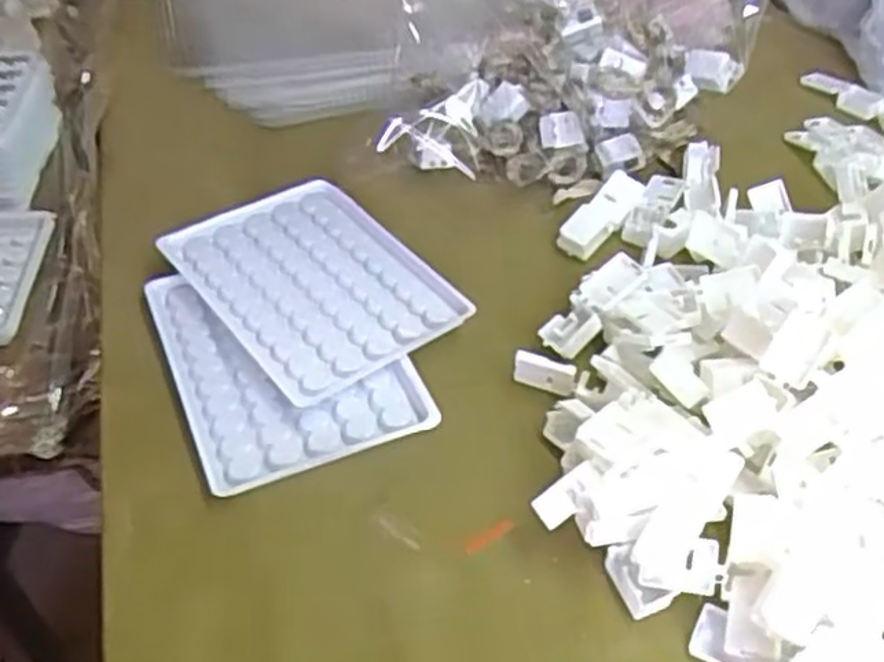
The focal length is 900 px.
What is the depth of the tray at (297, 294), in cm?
42.1
